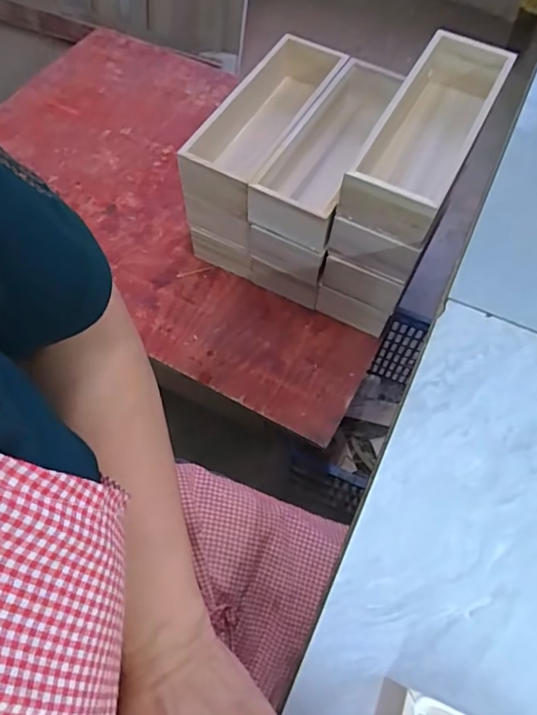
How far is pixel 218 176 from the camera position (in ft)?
1.93

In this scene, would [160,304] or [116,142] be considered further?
[116,142]

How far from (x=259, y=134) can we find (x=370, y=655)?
1.972 ft

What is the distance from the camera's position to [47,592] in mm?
152

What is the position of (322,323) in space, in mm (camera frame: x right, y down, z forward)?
(78, -48, 712)

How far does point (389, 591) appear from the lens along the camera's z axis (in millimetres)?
339

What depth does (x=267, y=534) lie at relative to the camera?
1.397ft

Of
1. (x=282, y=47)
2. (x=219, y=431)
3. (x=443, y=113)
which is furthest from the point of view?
(x=219, y=431)

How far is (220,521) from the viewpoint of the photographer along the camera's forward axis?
0.42 meters

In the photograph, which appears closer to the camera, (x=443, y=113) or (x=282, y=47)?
(x=443, y=113)

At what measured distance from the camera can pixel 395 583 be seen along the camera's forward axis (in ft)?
1.12

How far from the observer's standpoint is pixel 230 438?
1106 mm

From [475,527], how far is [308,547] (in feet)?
0.48

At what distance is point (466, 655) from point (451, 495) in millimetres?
103

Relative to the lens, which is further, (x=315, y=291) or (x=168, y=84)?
(x=168, y=84)

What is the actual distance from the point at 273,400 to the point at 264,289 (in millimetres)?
181

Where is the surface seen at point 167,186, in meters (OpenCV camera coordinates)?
(-0.169, -0.286, 0.827)

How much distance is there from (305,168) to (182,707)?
602mm

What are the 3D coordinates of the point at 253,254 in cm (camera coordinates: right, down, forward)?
(-2.0, -13.9, 66.6)

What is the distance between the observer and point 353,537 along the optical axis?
356 mm

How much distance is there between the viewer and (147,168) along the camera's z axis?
0.84 m

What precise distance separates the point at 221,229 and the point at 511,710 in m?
0.58

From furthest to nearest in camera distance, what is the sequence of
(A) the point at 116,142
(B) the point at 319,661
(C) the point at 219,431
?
(C) the point at 219,431
(A) the point at 116,142
(B) the point at 319,661
